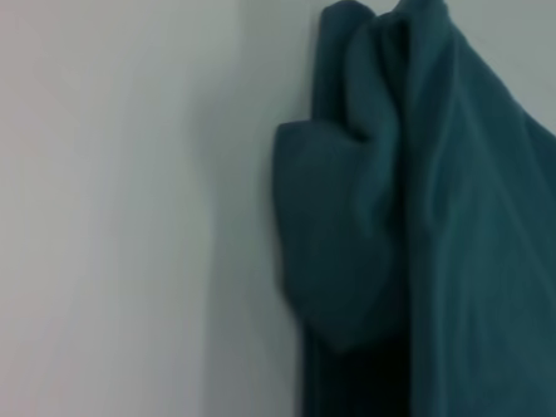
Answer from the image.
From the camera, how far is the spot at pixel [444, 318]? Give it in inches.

8.2in

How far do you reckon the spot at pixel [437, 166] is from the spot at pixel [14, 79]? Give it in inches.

4.7in

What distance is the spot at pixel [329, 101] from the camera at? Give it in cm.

26.8cm

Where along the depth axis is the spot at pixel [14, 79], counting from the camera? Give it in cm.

20.2cm

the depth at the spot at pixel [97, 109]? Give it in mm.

214mm

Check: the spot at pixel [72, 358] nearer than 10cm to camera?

no

